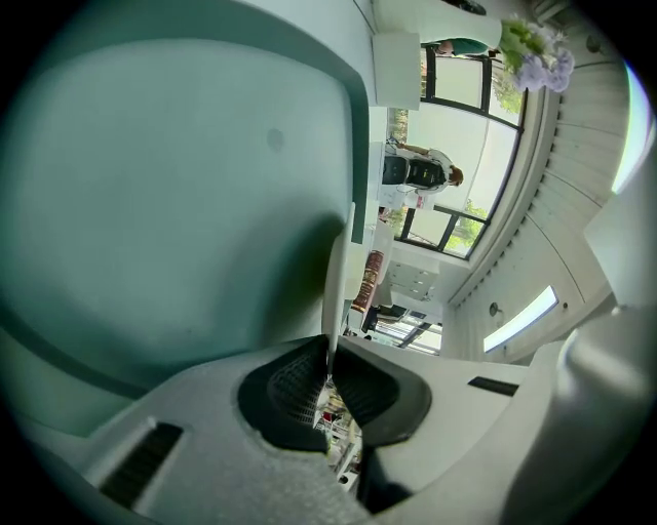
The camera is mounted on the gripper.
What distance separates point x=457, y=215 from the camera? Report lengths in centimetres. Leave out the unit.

232.3

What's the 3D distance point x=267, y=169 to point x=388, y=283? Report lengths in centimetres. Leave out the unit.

333.8

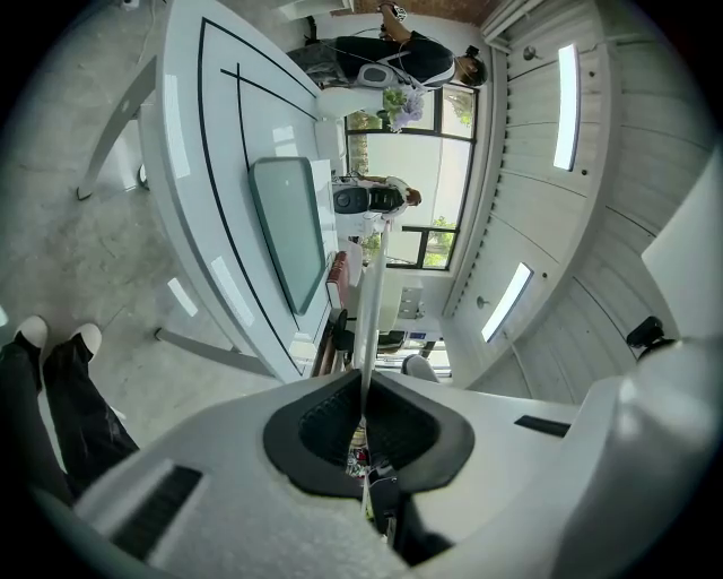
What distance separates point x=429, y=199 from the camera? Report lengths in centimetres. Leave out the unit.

288.5

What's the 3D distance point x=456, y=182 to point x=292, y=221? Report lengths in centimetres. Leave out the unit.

345.6

